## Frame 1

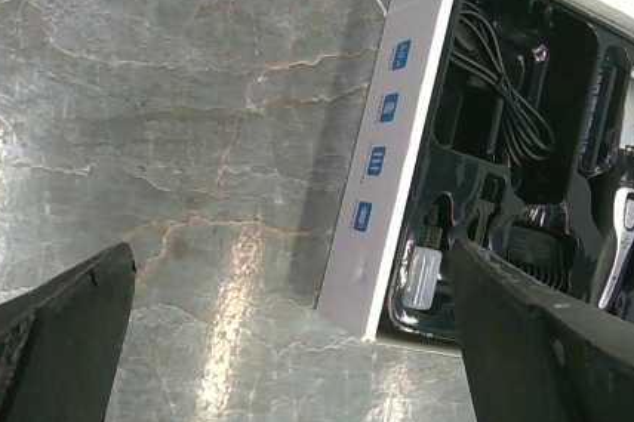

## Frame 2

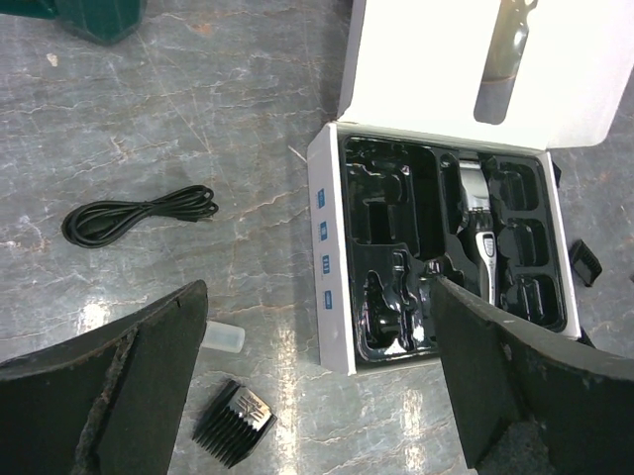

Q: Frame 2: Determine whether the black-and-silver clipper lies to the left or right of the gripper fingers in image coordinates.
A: right
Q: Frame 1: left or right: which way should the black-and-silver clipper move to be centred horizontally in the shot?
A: left
